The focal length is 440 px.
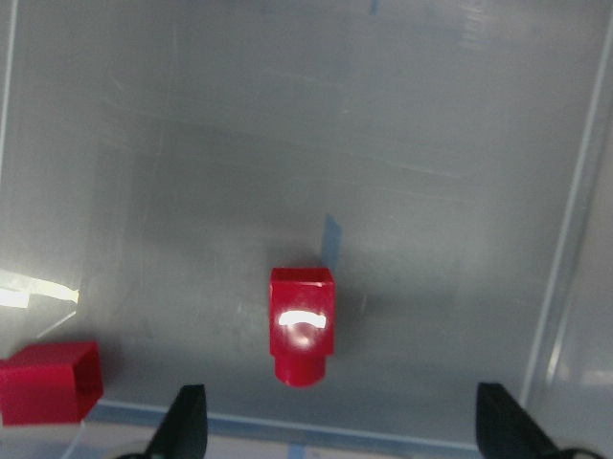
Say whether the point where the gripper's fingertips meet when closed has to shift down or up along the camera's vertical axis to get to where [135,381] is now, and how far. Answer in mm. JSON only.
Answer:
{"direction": "down", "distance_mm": 27}

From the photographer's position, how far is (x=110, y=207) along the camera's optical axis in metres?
0.236

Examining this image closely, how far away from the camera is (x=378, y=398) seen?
257 millimetres

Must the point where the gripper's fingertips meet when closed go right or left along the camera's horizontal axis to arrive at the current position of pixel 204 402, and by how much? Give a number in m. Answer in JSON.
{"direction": "left", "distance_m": 0.046}

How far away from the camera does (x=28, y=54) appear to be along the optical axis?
0.734 feet

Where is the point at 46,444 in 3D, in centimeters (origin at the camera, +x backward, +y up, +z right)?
(-23.9, -11.7, -14.4)

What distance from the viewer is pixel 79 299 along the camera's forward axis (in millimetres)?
241

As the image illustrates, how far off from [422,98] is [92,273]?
0.661ft

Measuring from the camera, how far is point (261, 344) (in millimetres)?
250

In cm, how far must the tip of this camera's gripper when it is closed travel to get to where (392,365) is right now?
10.4

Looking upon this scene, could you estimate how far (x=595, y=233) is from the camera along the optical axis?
0.253 meters

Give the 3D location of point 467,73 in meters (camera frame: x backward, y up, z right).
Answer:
(-0.237, 0.084, 0.084)

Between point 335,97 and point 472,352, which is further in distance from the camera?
point 472,352

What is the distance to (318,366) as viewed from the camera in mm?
220

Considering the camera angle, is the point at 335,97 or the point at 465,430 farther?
the point at 465,430

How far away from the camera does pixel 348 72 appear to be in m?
0.234

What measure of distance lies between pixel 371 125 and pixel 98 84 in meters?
0.143

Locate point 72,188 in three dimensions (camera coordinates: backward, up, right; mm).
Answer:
(-234, 21, -126)

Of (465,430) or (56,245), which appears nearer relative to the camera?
(56,245)

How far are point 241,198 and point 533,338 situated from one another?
7.37 inches

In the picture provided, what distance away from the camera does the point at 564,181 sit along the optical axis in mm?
248

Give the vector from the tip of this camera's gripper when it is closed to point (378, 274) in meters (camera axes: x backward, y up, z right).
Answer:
(-0.088, 0.033, 0.026)

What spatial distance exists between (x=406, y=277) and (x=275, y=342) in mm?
85

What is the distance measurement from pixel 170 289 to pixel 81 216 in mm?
61
